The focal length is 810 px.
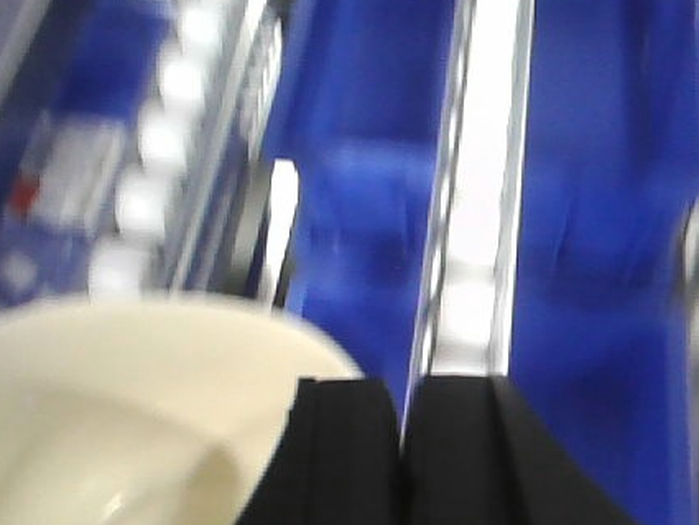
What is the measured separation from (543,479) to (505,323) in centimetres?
23.7

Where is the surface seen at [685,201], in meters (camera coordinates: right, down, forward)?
(0.259, -0.047, 0.617)

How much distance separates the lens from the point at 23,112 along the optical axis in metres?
0.391

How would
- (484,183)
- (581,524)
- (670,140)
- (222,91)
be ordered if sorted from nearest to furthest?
(581,524), (484,183), (222,91), (670,140)

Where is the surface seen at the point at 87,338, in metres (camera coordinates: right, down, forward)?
(-0.072, 0.021, 0.234)

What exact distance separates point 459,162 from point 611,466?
47.5 centimetres

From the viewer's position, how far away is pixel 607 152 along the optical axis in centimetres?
74.6

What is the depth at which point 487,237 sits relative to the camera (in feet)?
1.126

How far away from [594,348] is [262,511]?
712 millimetres

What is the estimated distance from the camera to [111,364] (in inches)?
9.55

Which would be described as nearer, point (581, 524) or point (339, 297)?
point (581, 524)

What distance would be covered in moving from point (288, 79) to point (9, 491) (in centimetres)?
46.7

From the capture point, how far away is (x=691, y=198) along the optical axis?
613 mm

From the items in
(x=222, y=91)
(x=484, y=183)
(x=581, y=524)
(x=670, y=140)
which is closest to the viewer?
(x=581, y=524)

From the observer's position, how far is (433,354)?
0.322 meters

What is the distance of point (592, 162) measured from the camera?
2.434 feet

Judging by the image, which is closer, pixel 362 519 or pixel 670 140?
pixel 362 519

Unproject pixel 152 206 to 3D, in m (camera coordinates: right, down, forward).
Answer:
(-0.087, -0.025, 0.368)

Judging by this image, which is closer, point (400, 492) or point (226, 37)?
point (400, 492)

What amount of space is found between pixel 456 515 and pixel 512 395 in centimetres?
2.3

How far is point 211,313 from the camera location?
0.227m

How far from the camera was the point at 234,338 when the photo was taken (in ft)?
0.755

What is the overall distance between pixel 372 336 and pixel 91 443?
1.556 feet
